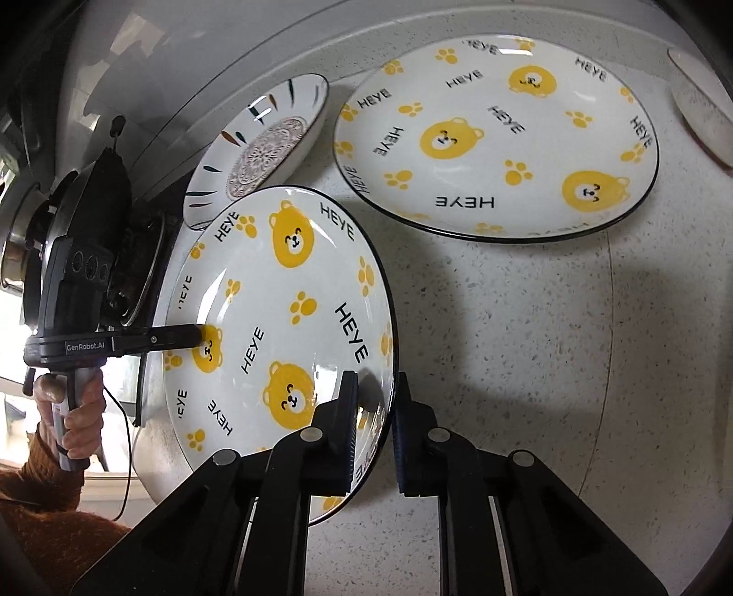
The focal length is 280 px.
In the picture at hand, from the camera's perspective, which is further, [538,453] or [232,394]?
[232,394]

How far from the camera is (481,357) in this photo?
0.12m

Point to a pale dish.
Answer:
(701, 101)

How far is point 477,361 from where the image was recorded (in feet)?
0.39

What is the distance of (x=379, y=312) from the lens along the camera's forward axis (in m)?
0.11

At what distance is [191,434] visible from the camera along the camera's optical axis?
6.13 inches

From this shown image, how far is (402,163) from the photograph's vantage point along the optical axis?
0.506 ft

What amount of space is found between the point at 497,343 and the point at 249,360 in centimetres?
13.8

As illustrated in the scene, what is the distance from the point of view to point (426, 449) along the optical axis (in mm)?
71

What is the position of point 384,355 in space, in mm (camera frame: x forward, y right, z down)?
(108, 7, 18)

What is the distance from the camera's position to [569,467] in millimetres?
85

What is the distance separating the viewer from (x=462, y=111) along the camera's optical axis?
147mm

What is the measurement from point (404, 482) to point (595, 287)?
117mm

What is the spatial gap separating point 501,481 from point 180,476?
0.939 ft

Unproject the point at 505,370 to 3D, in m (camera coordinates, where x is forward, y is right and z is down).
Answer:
(0.112, 0.061, 0.027)

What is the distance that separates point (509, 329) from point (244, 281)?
0.508 feet

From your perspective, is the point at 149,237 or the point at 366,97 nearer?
the point at 366,97

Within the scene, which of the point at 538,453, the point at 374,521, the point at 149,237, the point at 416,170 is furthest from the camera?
the point at 149,237
